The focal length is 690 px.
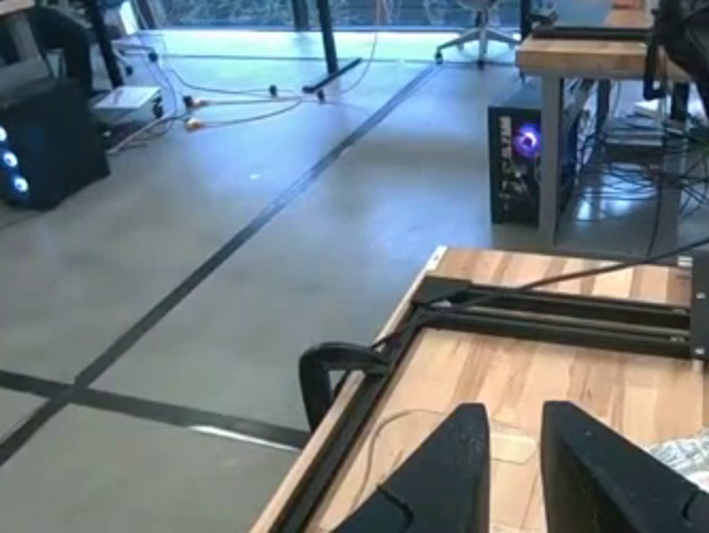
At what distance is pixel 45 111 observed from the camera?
138.93 inches

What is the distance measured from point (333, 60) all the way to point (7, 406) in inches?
132.78

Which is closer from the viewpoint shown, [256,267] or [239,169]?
[256,267]

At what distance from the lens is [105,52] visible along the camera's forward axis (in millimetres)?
4733

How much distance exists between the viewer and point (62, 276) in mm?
2956

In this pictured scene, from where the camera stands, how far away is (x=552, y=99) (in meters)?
1.951

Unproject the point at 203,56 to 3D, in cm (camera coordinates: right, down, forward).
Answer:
(-112.2, -159.5, 562.3)

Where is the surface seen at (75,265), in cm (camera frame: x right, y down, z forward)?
(-111.9, 0.4, 301.8)

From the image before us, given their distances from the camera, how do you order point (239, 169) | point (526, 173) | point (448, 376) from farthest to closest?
point (239, 169)
point (526, 173)
point (448, 376)

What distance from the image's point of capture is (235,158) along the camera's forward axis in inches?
151.13

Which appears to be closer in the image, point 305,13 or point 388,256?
point 388,256

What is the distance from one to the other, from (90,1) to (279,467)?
3549 millimetres

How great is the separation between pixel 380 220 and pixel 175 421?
128.8 cm

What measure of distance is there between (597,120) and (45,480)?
242.5 centimetres

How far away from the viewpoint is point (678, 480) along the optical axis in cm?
7.2

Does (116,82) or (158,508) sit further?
(116,82)

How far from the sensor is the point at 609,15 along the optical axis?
77.77 inches

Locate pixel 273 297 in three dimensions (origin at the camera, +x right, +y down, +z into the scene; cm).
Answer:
(-28.2, 11.6, 257.8)

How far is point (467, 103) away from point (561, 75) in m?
2.319

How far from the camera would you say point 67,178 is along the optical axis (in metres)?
3.667

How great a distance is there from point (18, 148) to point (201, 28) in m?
2.699

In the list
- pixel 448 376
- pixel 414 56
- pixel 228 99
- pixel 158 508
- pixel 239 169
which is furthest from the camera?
pixel 414 56

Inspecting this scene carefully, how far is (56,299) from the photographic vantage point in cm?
278.7
